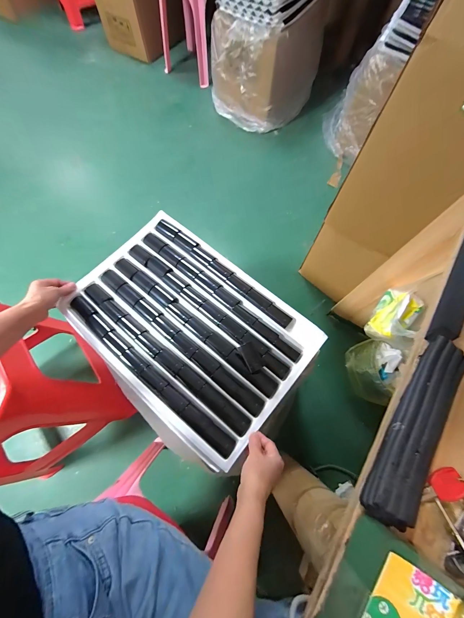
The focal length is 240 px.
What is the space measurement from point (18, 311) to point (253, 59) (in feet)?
5.03

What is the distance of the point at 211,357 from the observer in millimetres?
506

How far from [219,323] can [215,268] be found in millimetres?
138

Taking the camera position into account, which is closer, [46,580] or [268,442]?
[46,580]

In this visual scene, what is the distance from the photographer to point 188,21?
1.60 meters

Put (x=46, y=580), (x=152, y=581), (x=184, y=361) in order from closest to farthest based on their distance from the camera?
(x=46, y=580)
(x=152, y=581)
(x=184, y=361)

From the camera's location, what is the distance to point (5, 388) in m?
0.46

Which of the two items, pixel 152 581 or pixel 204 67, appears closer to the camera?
pixel 152 581

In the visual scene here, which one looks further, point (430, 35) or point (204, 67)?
point (204, 67)

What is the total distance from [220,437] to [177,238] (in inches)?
18.17

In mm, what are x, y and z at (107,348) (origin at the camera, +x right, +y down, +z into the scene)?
(-262, 83, 513)

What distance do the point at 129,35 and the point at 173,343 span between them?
2.24 m

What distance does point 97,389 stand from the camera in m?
0.69

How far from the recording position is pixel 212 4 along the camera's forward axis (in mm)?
1222

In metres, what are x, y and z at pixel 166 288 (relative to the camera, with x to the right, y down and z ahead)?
(-0.151, -0.047, 0.557)

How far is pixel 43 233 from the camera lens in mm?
1604

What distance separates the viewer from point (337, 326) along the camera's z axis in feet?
3.43

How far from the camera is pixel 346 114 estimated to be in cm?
127.7

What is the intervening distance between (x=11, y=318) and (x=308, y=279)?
102.4cm

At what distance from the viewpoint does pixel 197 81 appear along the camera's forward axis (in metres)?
1.70

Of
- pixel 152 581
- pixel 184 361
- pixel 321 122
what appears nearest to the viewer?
pixel 152 581

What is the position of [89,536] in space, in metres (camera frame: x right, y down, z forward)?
(-0.195, 0.312, 0.334)

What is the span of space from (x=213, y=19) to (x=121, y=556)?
6.665ft
